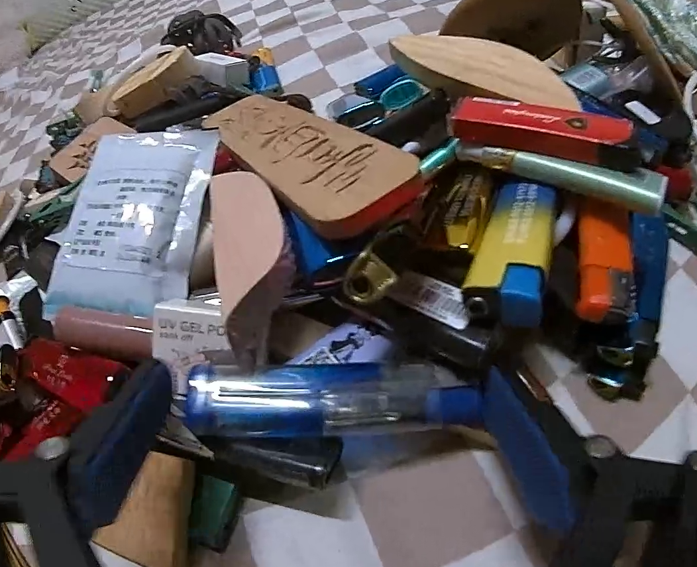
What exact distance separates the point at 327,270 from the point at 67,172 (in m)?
0.23

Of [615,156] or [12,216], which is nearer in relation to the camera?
[615,156]

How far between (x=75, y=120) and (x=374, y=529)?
0.35 m

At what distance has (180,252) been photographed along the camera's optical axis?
156 millimetres

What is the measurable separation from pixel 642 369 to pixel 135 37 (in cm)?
66.5

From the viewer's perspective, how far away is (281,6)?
0.38 m

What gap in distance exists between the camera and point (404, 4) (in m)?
0.32

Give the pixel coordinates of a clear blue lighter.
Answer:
(326, 404)

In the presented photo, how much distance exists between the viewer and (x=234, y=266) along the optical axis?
0.403 ft

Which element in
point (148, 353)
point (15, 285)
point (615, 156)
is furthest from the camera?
point (15, 285)

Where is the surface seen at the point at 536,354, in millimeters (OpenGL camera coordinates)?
(67, -26, -132)

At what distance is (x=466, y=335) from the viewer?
10.4 centimetres

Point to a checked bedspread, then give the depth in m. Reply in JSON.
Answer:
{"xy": [458, 560], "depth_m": 0.098}

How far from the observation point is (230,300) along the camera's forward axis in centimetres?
11.3

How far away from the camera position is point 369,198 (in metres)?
0.12

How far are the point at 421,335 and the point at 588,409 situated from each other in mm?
67

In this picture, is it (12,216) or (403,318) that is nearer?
(403,318)

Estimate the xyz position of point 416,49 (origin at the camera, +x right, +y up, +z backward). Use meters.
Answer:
(0.032, 0.102, -0.157)

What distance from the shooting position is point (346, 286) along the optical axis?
0.10 m
